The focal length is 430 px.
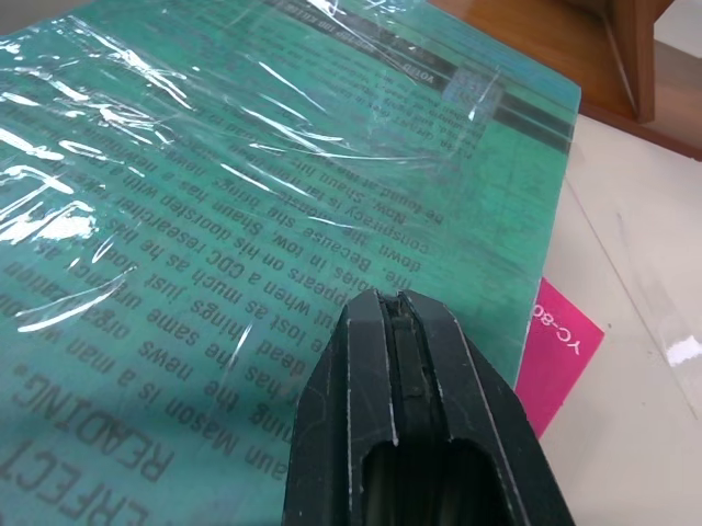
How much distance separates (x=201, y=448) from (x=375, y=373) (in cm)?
4.2

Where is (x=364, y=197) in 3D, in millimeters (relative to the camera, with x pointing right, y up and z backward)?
(6, 19, -126)

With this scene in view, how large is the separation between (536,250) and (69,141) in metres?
0.14

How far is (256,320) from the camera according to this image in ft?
0.33

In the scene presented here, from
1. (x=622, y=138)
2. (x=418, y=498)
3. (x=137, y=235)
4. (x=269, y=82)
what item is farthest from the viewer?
(x=622, y=138)

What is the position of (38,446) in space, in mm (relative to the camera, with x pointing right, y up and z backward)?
(-55, -33, -77)

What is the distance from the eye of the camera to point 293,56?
0.502 feet

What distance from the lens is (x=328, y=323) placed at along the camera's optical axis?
0.340 feet

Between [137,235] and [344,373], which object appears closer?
[344,373]

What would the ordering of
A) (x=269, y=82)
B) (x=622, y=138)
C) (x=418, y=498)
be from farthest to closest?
(x=622, y=138)
(x=269, y=82)
(x=418, y=498)

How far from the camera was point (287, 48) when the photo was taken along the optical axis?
0.507ft

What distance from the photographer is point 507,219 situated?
0.14m

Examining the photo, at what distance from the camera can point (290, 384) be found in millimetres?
94

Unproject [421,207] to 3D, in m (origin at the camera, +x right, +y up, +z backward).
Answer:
(0.023, 0.016, -0.130)

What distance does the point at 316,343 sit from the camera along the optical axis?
101 millimetres

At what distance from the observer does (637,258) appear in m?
0.20

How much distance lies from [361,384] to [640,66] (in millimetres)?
294

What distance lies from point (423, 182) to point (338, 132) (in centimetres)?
3.2

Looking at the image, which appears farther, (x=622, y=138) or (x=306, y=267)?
(x=622, y=138)

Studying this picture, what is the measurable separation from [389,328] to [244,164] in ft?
0.23

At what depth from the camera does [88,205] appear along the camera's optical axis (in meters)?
0.10

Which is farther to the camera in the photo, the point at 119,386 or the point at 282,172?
the point at 282,172
